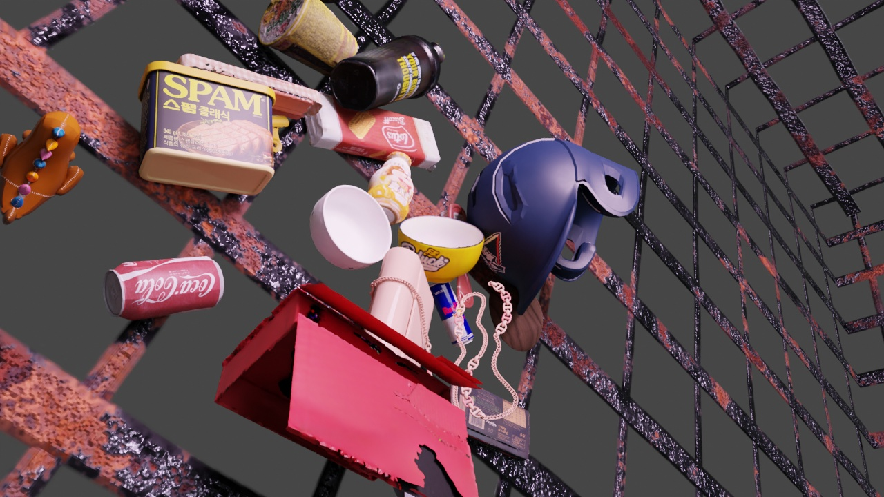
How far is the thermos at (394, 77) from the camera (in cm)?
91.3
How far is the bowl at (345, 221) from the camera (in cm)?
79.3
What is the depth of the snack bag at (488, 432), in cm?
87.2
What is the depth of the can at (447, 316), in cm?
88.5
